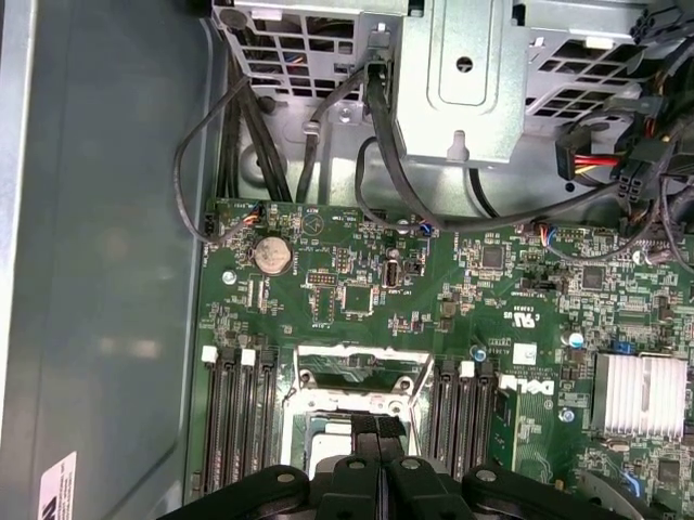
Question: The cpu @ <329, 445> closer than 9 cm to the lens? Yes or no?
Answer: No

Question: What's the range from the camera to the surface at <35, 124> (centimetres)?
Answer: It's about 10.9 cm away.

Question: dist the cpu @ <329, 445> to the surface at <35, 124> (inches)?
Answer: About 7.6 in apart.

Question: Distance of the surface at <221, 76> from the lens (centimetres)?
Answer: It's roughly 24.3 cm from the lens.

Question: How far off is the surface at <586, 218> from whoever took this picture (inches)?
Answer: 10.0 in.

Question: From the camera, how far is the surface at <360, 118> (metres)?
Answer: It's roughly 0.252 m from the lens.

